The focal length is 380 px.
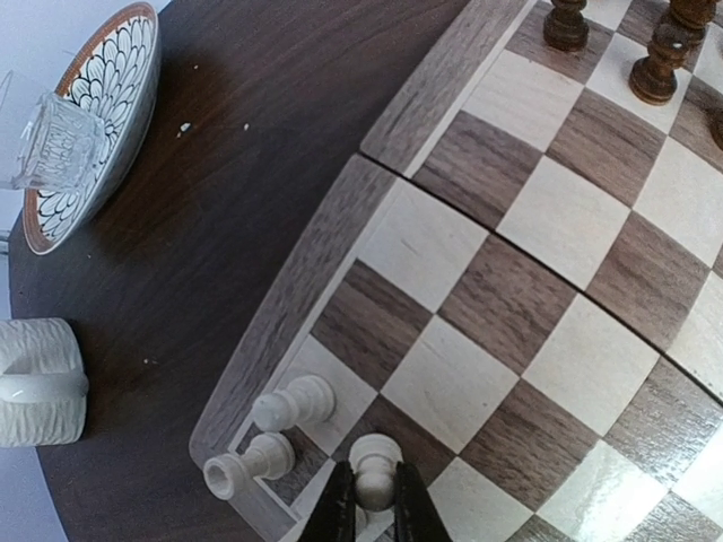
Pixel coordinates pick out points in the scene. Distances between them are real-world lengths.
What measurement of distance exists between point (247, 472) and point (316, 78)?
0.171 meters

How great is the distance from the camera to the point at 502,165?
0.346ft

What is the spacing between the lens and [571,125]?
9.8 cm

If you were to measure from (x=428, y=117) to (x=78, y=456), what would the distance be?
345 mm

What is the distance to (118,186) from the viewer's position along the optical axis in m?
0.214

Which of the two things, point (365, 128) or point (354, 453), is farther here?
point (365, 128)

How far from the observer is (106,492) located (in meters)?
0.207

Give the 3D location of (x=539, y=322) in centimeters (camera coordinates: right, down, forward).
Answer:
(4.6, 1.1, 9.8)

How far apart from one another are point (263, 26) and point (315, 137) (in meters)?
0.101

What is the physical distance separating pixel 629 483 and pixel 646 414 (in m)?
0.021

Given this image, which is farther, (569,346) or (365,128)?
(365,128)

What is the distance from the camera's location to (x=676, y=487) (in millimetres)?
75

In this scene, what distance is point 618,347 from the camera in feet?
0.290

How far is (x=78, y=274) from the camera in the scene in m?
0.238

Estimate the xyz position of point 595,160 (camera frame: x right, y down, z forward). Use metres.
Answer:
(0.066, -0.036, 0.095)

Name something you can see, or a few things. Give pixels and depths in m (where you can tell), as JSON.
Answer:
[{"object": "small white cup", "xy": [40, 378]}, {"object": "patterned plate", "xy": [98, 108], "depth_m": 0.243}, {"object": "glass", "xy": [54, 141]}, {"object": "cream-white pawn", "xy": [376, 457], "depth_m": 0.098}]

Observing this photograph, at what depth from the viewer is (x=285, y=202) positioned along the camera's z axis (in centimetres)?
16.4
